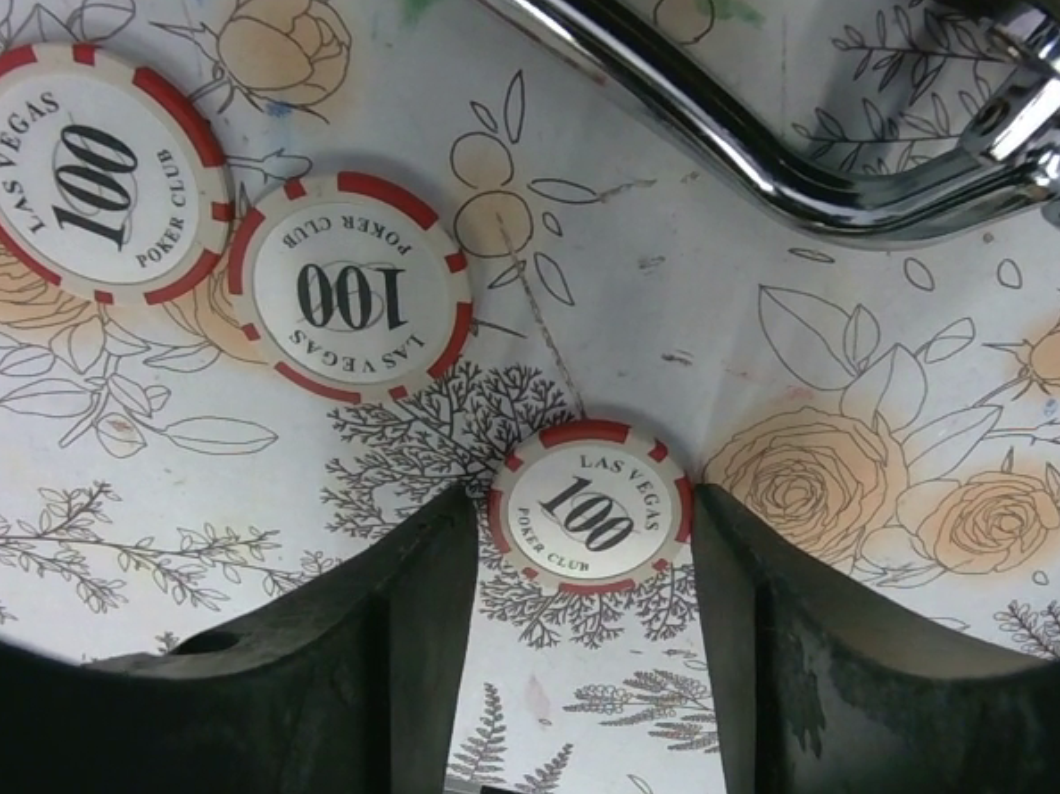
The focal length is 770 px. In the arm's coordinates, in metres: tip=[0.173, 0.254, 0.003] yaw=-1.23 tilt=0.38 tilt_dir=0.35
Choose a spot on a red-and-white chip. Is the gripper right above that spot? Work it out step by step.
Red-and-white chip: pixel (93, 170)
Spot straight below the gripper: (583, 501)
Offset right in the image ≈ -0.075 m
Offset up in the image ≈ 0.064 m
Image right, in the arm's axes = (cos(yaw), sin(yaw)) = (cos(-1.23), sin(-1.23)) = (0.334, -0.942)
Image up, in the arm's axes = (-sin(yaw), cos(yaw)) = (0.942, 0.334)
Move = offset right × image right + offset up × image up = -0.075 × (0.334, -0.942) + 0.064 × (0.942, 0.334) = (0.035, 0.092) m
Target = tip + move = (0.173, 0.254) + (0.035, 0.092) = (0.208, 0.346) m
Distance to move = √(0.035² + 0.092²) = 0.098 m
Lined up (within 0.02 m)? 0.098 ≥ 0.02, so no
